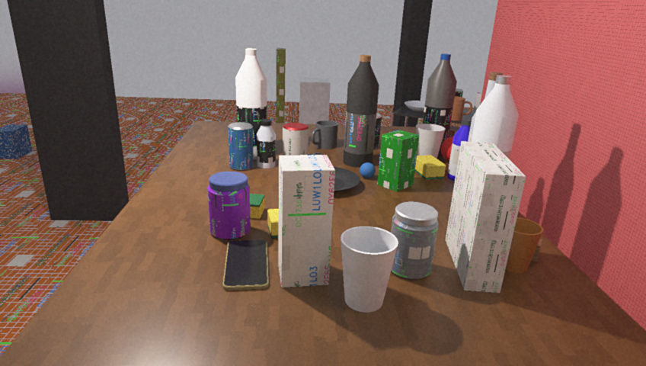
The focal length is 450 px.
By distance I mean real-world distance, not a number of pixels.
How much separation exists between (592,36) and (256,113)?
2.913 feet

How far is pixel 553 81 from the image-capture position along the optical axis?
1280 millimetres

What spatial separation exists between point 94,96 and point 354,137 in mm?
1511

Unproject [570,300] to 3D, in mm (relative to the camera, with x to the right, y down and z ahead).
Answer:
(410, 194, 751)

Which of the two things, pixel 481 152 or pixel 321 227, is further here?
pixel 481 152

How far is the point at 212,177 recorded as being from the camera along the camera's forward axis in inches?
34.45

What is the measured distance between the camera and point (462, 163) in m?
0.832

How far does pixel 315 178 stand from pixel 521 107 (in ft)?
3.404

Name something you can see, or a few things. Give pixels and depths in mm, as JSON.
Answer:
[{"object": "mug", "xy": [325, 134], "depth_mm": 1446}, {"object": "cup", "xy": [366, 266], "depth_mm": 656}, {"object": "bottle", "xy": [440, 96], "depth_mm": 1375}]

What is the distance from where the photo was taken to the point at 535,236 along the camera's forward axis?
2.572 feet

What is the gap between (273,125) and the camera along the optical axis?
5.627ft

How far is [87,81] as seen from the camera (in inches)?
84.45

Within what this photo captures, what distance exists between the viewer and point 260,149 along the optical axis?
126.0 centimetres

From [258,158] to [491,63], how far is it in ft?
3.218

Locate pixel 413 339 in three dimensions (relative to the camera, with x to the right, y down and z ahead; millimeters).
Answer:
(129, 223, 645)

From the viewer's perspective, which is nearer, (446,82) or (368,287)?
(368,287)

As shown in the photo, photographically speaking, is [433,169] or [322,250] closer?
[322,250]

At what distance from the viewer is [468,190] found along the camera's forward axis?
2.556ft
